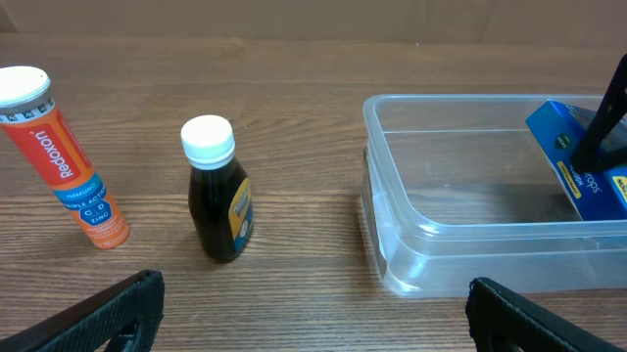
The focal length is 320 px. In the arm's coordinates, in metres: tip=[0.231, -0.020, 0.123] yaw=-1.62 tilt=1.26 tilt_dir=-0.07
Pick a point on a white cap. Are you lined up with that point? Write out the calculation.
White cap: pixel (206, 131)
Spot straight below the gripper: below the picture
Gap right in the picture: about -0.060 m
Gap up in the picture: about 0.105 m
Picture right, in the arm's axes = (cos(yaw), sin(yaw)) = (cos(-1.62), sin(-1.62)) = (-0.049, -0.999)
Picture up, in the arm's axes = (-sin(yaw), cos(yaw)) = (0.999, -0.049)
Move = gap right * picture right + gap up * picture up = -0.060 * (-0.049, -0.999) + 0.105 * (0.999, -0.049) = (0.108, 0.055) m
Goal = tip + move = (0.231, -0.020) + (0.108, 0.055) = (0.339, 0.035) m
Distance to move = sqrt(0.108^2 + 0.055^2) = 0.121 m
Lined up (within 0.02 m)? 0.121 >= 0.02, so no
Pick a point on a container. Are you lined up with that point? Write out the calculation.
Container: pixel (468, 210)
Spot straight below the gripper: below the picture
Gap right in the picture: about 0.154 m
Gap up in the picture: about 0.146 m
Picture right, in the arm's axes = (cos(yaw), sin(yaw)) = (cos(-1.62), sin(-1.62)) = (-0.049, -0.999)
Picture up, in the arm's axes = (-sin(yaw), cos(yaw)) = (0.999, -0.049)
Move = gap right * picture right + gap up * picture up = 0.154 * (-0.049, -0.999) + 0.146 * (0.999, -0.049) = (0.138, -0.161) m
Goal = tip + move = (0.231, -0.020) + (0.138, -0.161) = (0.369, -0.181) m
Distance to move = sqrt(0.138^2 + (-0.161)^2) = 0.212 m
Lined up (within 0.02 m)? 0.212 >= 0.02, so no
